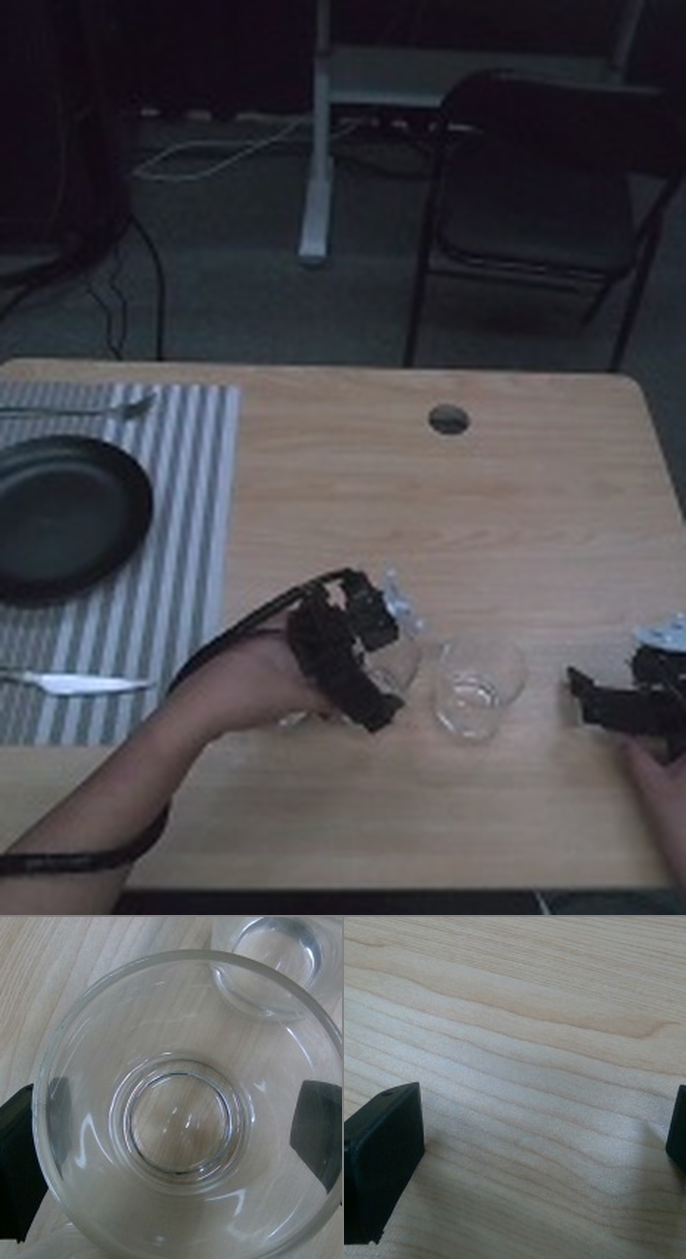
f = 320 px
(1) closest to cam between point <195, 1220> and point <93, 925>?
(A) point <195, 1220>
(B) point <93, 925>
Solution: (A)
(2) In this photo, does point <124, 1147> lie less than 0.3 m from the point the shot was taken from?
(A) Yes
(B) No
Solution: (A)
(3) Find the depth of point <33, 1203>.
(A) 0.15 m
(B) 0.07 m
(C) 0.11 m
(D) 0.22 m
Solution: (B)
